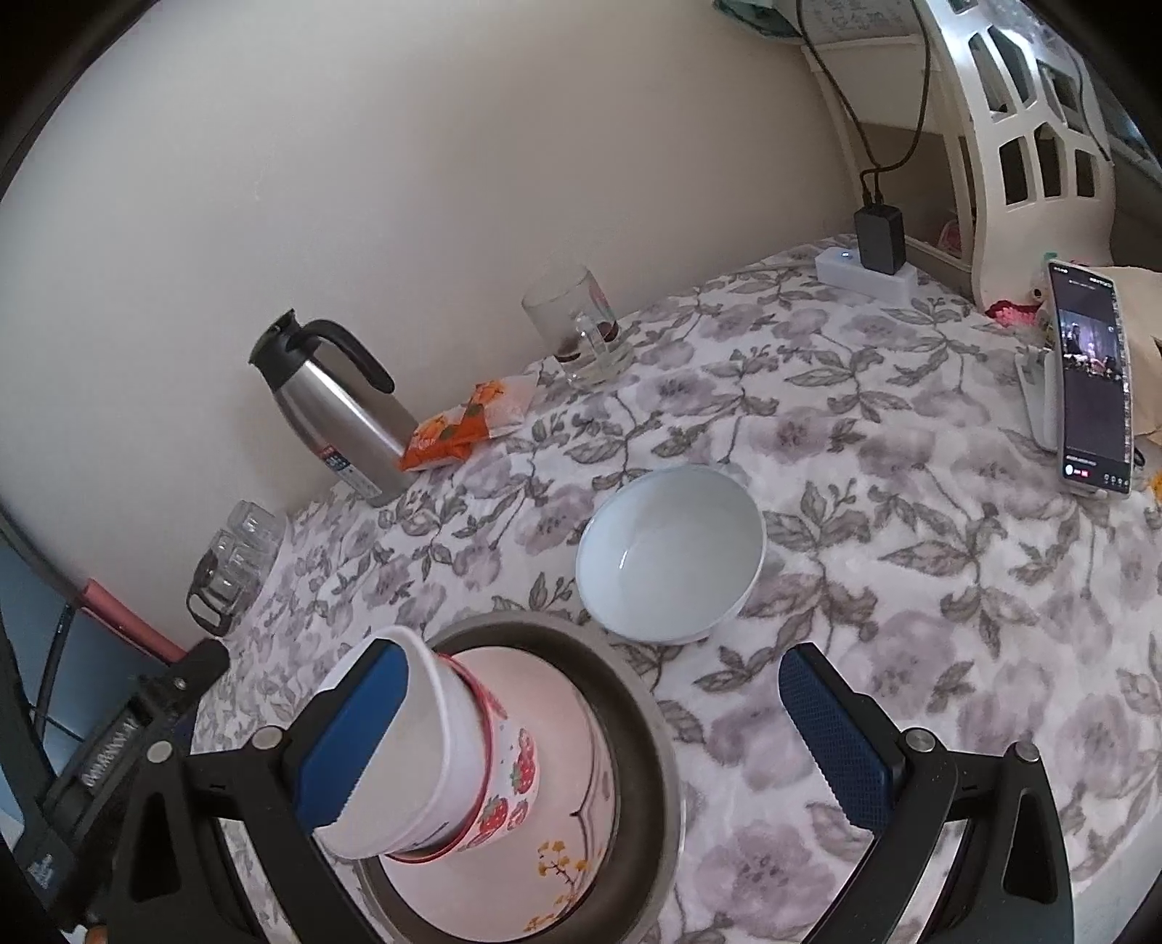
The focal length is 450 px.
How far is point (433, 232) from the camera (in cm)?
45.7
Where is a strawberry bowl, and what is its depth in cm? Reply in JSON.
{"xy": [509, 778], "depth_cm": 17.5}
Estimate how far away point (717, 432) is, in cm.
34.1
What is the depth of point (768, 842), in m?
0.170
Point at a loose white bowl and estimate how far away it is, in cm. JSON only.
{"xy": [672, 556], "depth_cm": 27.8}
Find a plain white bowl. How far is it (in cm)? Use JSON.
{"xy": [436, 741], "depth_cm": 14.6}
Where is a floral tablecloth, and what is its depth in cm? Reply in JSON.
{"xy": [908, 582], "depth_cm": 21.2}
